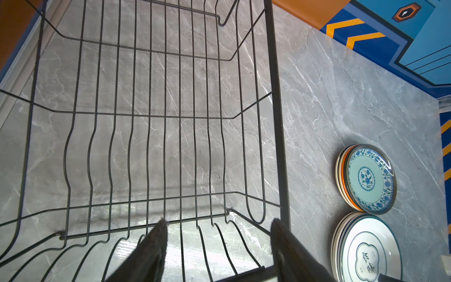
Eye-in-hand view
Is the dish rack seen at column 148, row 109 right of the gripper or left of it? left
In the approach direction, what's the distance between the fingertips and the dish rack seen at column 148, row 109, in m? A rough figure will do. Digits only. 0.22
